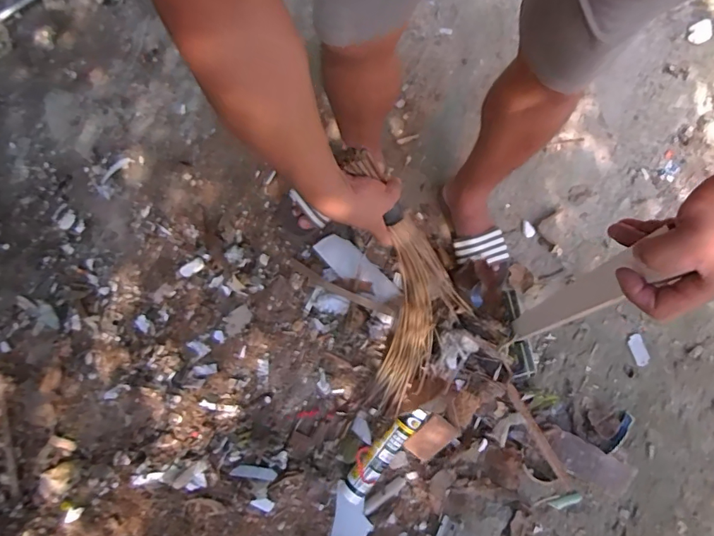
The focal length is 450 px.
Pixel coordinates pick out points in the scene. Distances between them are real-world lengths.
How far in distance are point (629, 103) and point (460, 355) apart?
753mm

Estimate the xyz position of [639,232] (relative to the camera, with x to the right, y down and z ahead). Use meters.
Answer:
(0.249, -0.031, 0.400)

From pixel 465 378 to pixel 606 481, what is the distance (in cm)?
29.8

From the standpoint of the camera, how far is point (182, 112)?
1.098 meters

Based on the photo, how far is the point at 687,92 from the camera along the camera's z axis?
1.096 metres

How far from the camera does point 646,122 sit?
3.519 feet

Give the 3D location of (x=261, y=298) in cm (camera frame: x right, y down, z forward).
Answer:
(-20.4, 6.4, 97.3)

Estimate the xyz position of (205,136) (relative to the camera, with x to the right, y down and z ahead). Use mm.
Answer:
(-361, -313, 1084)

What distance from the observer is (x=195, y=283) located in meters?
1.000

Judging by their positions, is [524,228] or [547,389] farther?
[524,228]

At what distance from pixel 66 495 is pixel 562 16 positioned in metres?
1.202

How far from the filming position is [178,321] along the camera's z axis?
3.252 feet

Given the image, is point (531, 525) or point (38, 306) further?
point (38, 306)

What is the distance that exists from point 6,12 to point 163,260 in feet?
2.702

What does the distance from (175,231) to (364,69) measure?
24.64 inches

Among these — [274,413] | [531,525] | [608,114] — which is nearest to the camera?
[531,525]

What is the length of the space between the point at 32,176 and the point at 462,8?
1.129 metres

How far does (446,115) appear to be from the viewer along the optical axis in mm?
1077

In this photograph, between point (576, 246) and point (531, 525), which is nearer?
point (531, 525)

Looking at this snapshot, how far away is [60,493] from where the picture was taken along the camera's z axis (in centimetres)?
93.6

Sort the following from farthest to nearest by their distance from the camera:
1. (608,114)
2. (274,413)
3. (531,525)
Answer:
(608,114), (274,413), (531,525)

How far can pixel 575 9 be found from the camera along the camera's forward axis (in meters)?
0.509

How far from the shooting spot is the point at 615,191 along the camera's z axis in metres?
1.024
